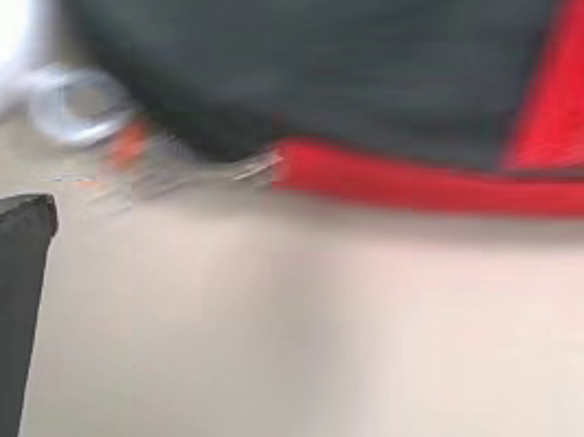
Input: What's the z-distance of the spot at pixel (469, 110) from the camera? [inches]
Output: 7.2 in
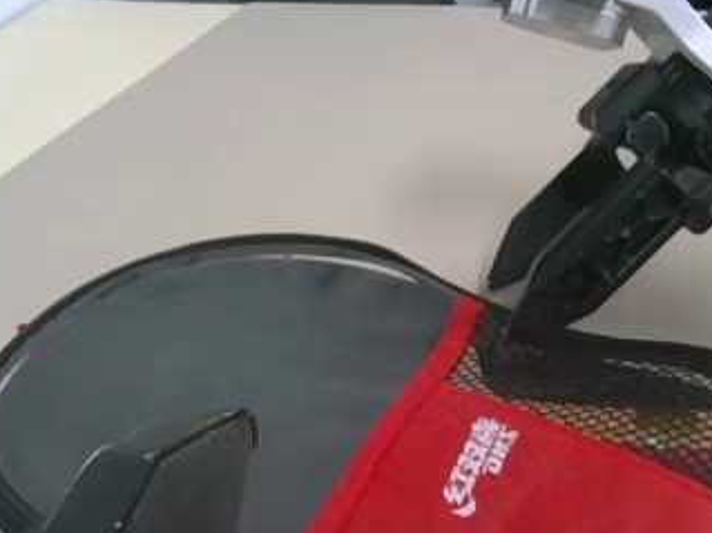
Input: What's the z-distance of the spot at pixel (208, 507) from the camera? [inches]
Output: 3.4 in
